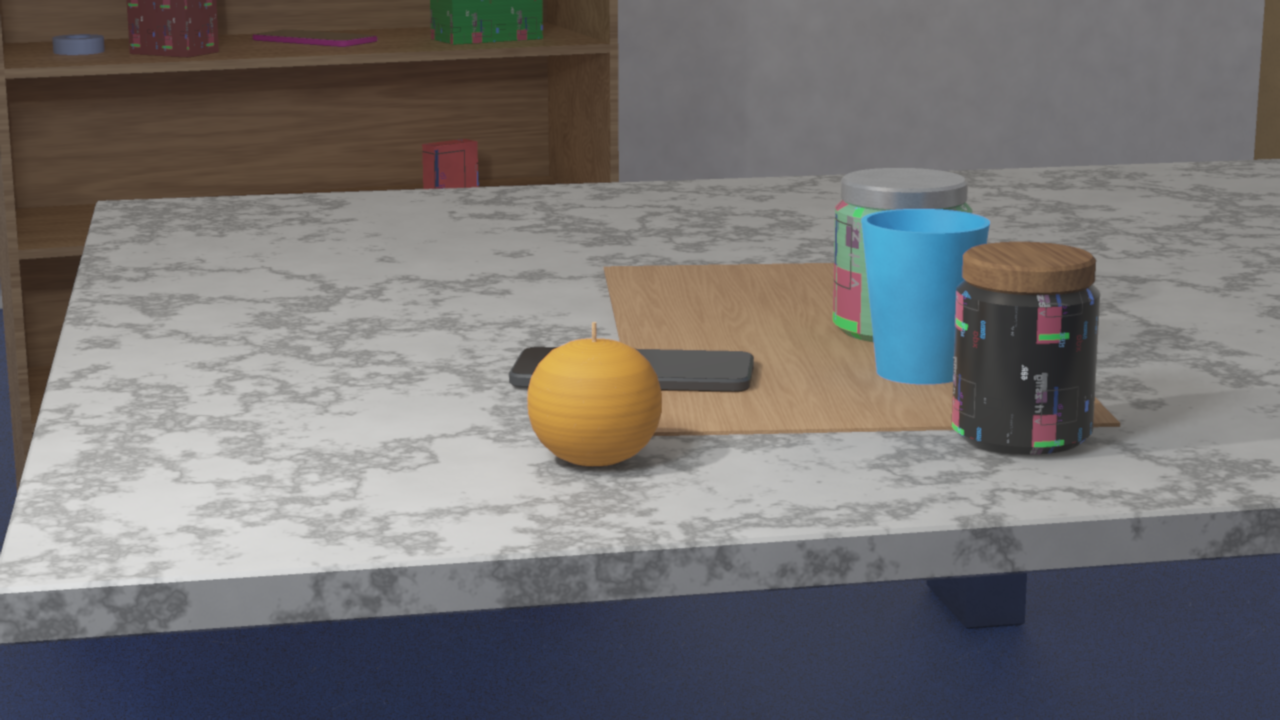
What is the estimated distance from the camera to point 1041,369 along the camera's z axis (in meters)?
1.142

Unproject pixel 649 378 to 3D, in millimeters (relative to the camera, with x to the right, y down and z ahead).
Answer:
(5, 10, 1133)

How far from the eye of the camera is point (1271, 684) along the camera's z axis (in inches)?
99.11

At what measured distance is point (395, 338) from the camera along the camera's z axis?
1.416 m

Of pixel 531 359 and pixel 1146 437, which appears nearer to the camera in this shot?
pixel 1146 437

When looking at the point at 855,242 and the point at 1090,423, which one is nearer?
the point at 1090,423

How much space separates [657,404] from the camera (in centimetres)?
113.6

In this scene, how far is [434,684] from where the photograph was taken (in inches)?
99.32

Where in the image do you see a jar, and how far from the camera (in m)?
(1025, 347), 1.139 m

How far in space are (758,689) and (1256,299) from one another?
3.654ft

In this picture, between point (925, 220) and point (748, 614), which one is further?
point (748, 614)

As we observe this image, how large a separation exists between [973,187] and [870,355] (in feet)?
2.034

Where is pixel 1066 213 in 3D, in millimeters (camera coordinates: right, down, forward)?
(357, -123, 1825)

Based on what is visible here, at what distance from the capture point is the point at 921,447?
3.872 feet

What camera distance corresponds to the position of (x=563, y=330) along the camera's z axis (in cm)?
143.6

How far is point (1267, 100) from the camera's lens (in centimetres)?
417.0

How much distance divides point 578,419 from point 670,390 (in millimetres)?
174

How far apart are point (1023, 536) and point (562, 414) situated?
24.0 centimetres
